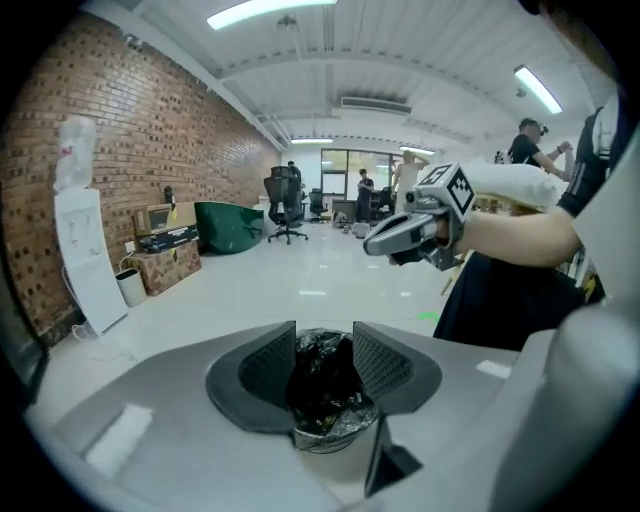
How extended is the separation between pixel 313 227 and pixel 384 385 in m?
3.931

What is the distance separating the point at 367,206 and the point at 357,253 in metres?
2.062

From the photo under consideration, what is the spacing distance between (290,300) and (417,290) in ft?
3.277

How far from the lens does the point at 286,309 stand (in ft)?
2.926

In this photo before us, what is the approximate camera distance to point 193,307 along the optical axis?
80.1 centimetres

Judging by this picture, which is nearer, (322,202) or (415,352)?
(415,352)

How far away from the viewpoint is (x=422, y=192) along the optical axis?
8.39 inches

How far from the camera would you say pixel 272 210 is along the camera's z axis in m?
2.282

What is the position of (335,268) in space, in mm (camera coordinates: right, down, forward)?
(135, 176, 1510)

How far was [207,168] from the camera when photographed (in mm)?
1732

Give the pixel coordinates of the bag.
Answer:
[325, 385]

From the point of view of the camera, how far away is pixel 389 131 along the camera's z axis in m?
3.493

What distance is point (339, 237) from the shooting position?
2.886 m

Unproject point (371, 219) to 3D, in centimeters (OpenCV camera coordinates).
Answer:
(137.5, -88.4, 404.6)

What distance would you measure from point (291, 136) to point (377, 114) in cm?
276.8

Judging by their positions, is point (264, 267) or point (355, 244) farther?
point (355, 244)

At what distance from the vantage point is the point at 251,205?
3.208 meters

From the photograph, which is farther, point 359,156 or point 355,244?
point 359,156
